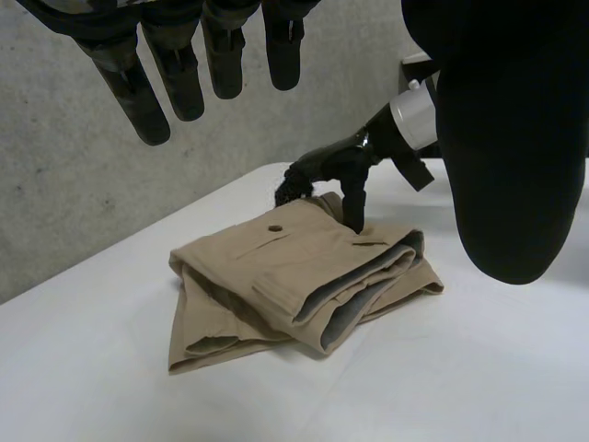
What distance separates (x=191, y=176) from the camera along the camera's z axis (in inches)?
31.72

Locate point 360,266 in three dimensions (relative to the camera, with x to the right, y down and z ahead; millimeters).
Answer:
(60, 39, 332)

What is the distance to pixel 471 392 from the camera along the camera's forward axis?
0.251 m

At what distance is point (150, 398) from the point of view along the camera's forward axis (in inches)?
12.20

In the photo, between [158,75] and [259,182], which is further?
[259,182]

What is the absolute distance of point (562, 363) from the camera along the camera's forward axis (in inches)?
10.14

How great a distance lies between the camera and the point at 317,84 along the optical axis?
1142 mm

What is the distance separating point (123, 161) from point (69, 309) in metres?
0.307

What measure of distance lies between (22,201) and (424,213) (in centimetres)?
61.5

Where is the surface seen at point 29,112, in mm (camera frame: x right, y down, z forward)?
(-414, -174, 558)

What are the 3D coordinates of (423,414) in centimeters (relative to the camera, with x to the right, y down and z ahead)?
(8.8, 13.0, 24.5)

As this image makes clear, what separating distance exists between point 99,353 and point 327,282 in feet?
0.862

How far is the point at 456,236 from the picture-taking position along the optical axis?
44.1 cm

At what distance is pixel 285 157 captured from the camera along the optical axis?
105.2cm

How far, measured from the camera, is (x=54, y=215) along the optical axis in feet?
1.965

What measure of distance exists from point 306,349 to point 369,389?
0.070m

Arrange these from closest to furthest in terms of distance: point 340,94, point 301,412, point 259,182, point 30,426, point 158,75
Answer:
point 301,412, point 30,426, point 158,75, point 259,182, point 340,94

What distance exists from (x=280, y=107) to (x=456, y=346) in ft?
2.809

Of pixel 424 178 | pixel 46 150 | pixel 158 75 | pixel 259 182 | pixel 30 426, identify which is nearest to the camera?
pixel 30 426

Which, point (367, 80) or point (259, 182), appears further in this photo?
point (367, 80)

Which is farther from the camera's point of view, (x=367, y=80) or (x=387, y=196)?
(x=367, y=80)

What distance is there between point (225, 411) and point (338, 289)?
0.433 ft

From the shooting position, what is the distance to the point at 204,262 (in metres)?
0.380
